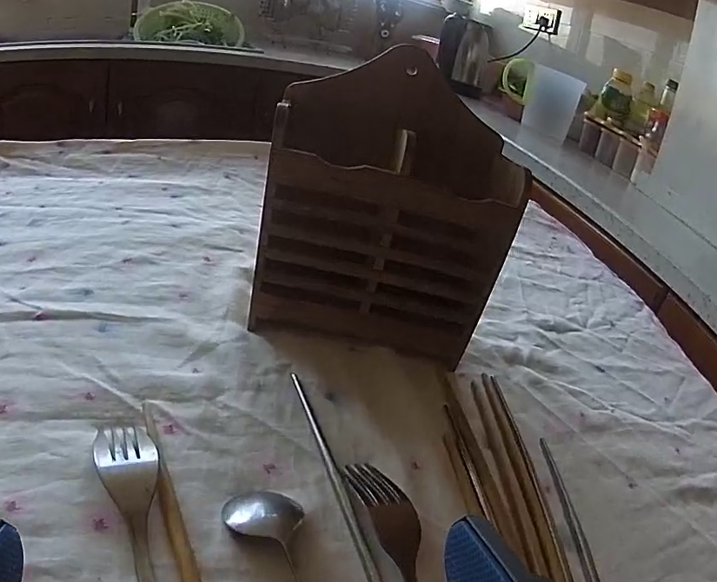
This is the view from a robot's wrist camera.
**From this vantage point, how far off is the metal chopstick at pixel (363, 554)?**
Approximately 21.0 cm.

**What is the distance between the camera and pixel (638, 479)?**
Approximately 30.7 cm.

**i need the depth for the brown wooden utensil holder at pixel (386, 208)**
Approximately 29.5 cm.

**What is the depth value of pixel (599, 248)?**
Approximately 71.5 cm.

